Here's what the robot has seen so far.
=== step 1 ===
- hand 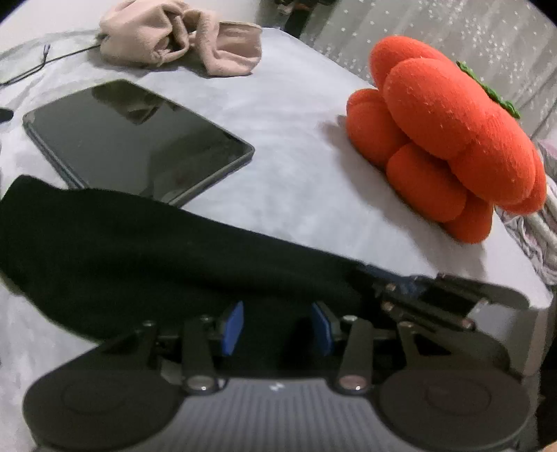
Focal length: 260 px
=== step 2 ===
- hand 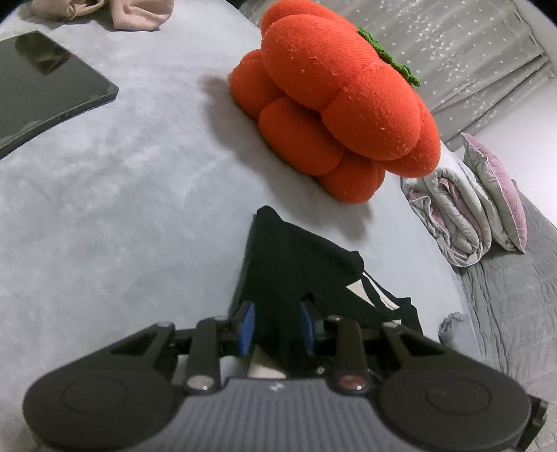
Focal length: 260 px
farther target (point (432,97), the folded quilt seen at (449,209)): Point (432,97).
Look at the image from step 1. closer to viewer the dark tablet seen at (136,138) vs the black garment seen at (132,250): The black garment.
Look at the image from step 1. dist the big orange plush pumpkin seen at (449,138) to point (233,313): 282 millimeters.
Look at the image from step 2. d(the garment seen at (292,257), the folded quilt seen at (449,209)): 928 millimeters.
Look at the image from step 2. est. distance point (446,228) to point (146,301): 1125 millimeters.
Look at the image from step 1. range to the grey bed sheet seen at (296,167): 286 millimeters.
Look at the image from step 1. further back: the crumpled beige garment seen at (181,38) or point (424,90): The crumpled beige garment seen at (181,38).
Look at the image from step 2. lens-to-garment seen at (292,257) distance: 261 millimeters.
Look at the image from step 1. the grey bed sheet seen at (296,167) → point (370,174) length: 136 millimeters.
